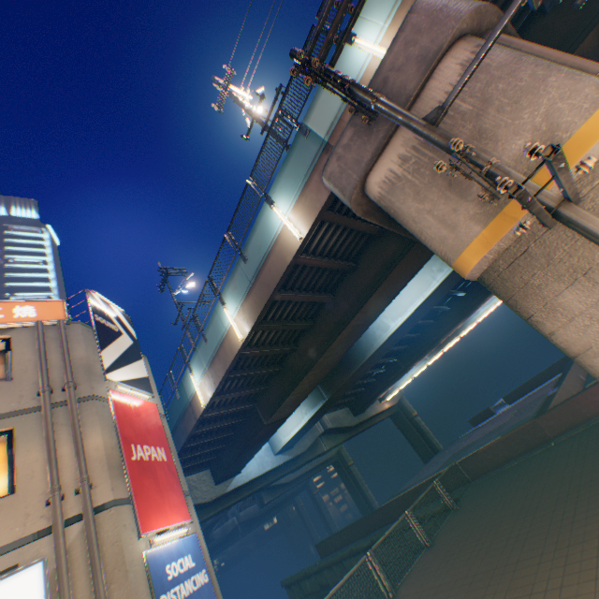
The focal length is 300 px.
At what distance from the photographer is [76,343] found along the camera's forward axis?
9758 mm

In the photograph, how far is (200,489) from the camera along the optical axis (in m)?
20.9

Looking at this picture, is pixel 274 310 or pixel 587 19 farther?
pixel 274 310

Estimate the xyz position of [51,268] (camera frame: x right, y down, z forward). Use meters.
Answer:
(-37.12, -4.70, 44.91)

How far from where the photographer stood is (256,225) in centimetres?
1130

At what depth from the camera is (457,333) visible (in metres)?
30.2

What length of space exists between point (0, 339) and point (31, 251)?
1931 inches

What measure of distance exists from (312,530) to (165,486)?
82512mm

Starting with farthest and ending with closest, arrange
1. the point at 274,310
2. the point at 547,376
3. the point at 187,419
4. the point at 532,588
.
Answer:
the point at 547,376, the point at 187,419, the point at 274,310, the point at 532,588

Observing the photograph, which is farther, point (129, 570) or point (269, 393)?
point (269, 393)

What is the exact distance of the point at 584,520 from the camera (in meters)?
6.13

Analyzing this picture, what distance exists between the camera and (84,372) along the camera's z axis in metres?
9.21

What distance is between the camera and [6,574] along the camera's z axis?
5.68m

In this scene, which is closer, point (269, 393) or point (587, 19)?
point (587, 19)

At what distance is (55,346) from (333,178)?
9.79 m

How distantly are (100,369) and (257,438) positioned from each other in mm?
11473

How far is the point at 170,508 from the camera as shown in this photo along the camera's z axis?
9016 mm

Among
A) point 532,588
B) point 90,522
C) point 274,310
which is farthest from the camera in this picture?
point 274,310

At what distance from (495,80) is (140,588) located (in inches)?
486

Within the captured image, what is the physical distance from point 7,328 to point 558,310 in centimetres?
1359

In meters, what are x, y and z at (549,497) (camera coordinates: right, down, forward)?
(6.65, 5.25, 7.95)

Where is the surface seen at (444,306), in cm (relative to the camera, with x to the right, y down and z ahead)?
(1221, 59, 2530)

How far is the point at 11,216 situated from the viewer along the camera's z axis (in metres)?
48.3
